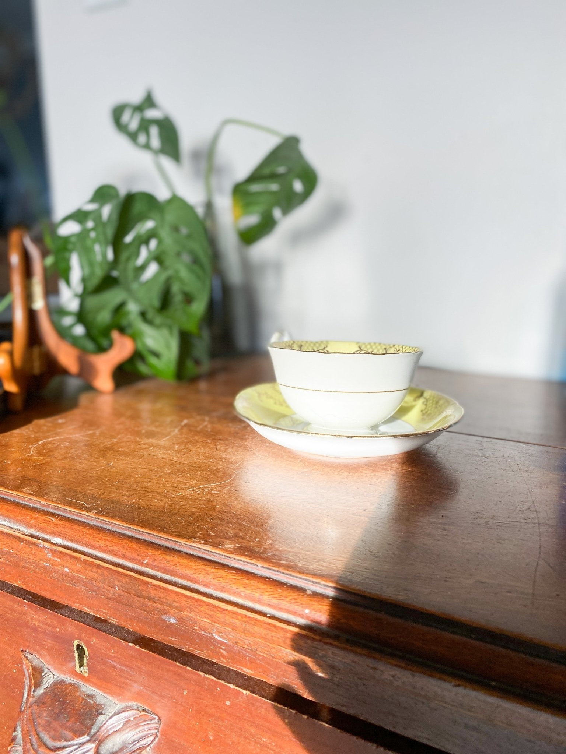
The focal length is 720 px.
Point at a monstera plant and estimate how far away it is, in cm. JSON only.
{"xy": [161, 248], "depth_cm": 67.3}
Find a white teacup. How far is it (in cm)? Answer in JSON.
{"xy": [344, 381], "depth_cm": 44.1}
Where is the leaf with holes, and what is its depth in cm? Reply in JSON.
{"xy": [164, 259], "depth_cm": 67.6}
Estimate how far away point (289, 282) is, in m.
0.930
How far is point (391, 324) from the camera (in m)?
0.868
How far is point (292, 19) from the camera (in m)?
0.866
